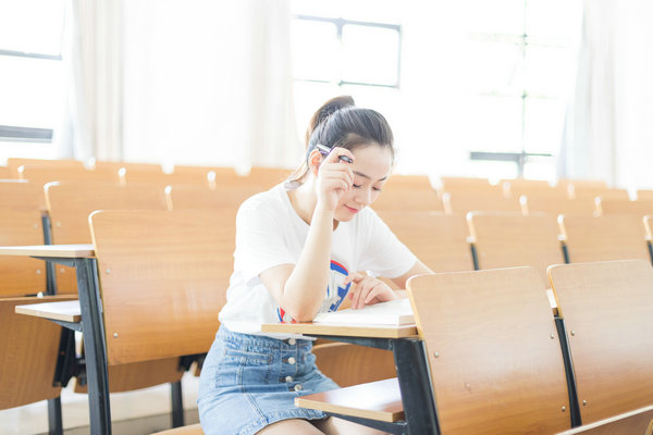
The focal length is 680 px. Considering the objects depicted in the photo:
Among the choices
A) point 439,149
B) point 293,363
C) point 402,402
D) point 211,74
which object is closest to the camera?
point 402,402

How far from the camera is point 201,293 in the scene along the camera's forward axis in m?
1.83

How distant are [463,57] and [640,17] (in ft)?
7.19

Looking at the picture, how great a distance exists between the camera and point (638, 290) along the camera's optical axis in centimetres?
159

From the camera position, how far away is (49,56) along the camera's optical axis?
5766 mm

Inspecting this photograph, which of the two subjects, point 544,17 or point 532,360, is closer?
point 532,360

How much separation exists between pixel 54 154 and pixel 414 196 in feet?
11.5

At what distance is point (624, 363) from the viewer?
146 cm

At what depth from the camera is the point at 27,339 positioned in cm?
203

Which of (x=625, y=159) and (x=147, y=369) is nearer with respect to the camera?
(x=147, y=369)

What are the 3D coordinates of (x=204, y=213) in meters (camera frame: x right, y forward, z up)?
(-0.35, 1.94, 0.01)

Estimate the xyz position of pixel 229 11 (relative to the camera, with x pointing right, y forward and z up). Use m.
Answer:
(-0.89, 6.27, 1.89)

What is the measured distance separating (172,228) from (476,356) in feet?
3.22

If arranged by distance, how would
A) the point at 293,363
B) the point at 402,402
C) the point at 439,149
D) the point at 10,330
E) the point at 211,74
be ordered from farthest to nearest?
the point at 439,149
the point at 211,74
the point at 10,330
the point at 293,363
the point at 402,402

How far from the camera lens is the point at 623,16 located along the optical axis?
8.10m

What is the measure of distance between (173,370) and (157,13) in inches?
179

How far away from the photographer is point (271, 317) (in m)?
1.44

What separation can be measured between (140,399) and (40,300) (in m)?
0.81

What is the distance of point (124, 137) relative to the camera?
5.81 metres

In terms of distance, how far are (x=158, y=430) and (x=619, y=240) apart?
77.2 inches

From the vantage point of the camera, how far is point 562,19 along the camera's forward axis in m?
8.16

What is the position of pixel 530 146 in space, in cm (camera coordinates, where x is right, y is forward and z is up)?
(242, 810, 85)

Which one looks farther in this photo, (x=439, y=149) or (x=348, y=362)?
(x=439, y=149)
